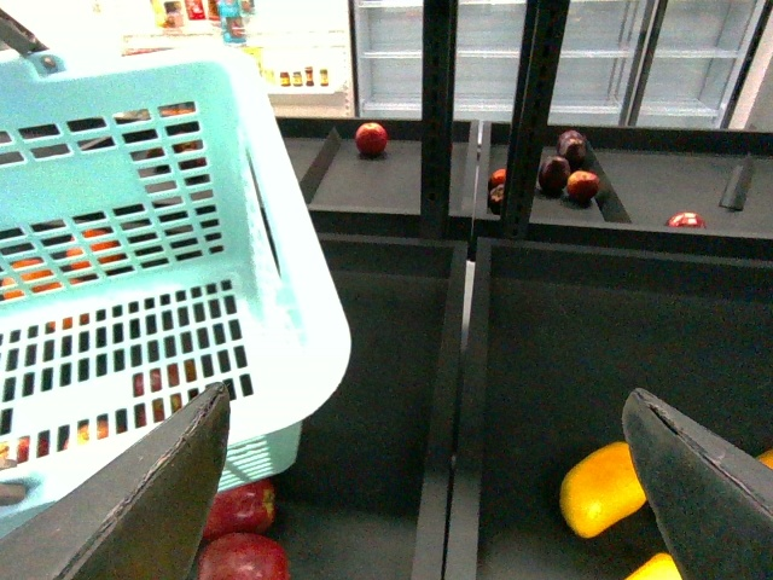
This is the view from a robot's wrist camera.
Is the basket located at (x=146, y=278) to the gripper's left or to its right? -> Left
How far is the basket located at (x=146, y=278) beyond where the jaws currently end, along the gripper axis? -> 31.0cm
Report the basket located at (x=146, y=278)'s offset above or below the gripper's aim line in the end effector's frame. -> 13.6cm down
